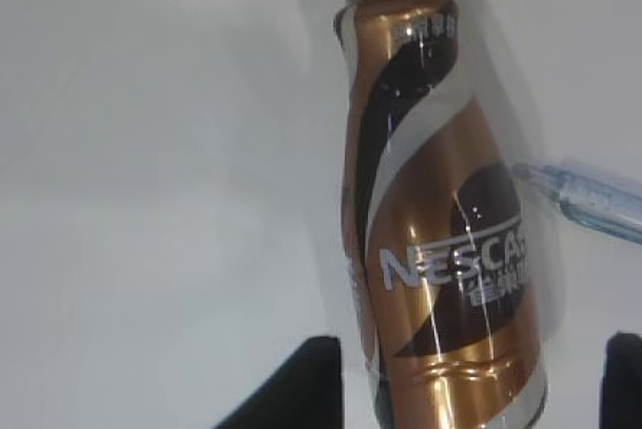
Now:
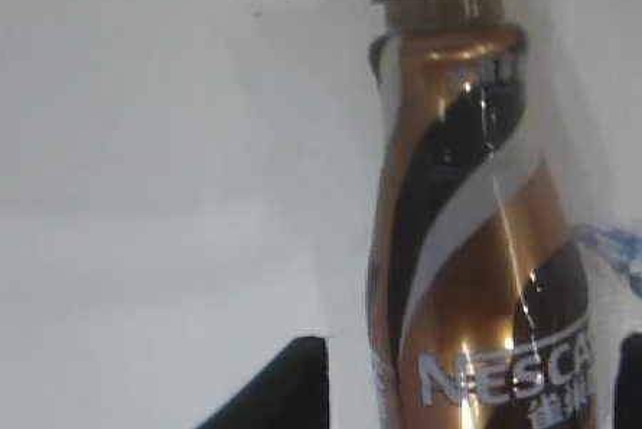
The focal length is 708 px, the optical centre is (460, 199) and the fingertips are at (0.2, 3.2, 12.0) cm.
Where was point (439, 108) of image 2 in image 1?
[388, 57]
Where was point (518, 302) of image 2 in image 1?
[454, 202]
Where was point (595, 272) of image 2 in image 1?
[533, 203]
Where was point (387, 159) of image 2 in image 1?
[351, 104]
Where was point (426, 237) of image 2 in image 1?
[381, 157]
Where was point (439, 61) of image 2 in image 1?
[386, 21]
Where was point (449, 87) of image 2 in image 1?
[394, 40]
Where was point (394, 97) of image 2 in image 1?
[353, 53]
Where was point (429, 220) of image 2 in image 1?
[383, 143]
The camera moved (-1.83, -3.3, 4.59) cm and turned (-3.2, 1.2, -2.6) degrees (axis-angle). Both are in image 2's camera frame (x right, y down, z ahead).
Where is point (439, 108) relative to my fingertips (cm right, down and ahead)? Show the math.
Same point in image 1: (388, 57)
Lens distortion: small
With the camera's turn undone = (388, 57) rotated by (3.2, -1.2, 2.6) degrees = (379, 11)
Parallax in y = 11 - 108 = -97 px
Pixels from centre = 11 - 199 = -188 px
Depth = (focal length * move down - pixels from centre * move ahead) / parallax = (708 * (-3.3) - (-188) * 4.59) / (-97) = (-2336.4 - (-862.92)) / (-97) = -1473.48 / (-97) = 15.2 cm
Right of the camera = (x - centre x) * depth / focal length = (439 - 460) * 15.2 / 708 = -0.5 cm
Down from the camera = (y - centre y) * depth / focal length = (108 - 199) * 15.2 / 708 = -2.0 cm
Offset = (right, down, depth) - fingertips = (-0.5, -2.0, 15.2) - (0.2, 3.2, 12.0) = (-0.7, -5.2, 3.2) cm
Would the fingertips close on that exact spot? no
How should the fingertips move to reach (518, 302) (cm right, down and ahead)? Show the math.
Same point in image 1: (454, 202)
Lens distortion: small
With the camera's turn undone = (454, 202) rotated by (3.2, -1.2, 2.6) degrees = (440, 162)
Parallax in y = 162 - 302 = -140 px
Pixels from centre = 162 - 199 = -37 px
Depth = (focal length * move down - pixels from centre * move ahead) / parallax = (708 * (-3.3) - (-37) * 4.59) / (-140) = (-2336.4 - (-169.83)) / (-140) = -2166.57 / (-140) = 15.5 cm
Right of the camera = (x - centre x) * depth / focal length = (518 - 460) * 15.5 / 708 = 1.3 cm
Down from the camera = (y - centre y) * depth / focal length = (302 - 199) * 15.5 / 708 = 2.3 cm
Offset = (right, down, depth) - fingertips = (1.3, 2.3, 15.5) - (0.2, 3.2, 12.0) = (1.1, -0.9, 3.5) cm
Would the fingertips close on that exact spot? no
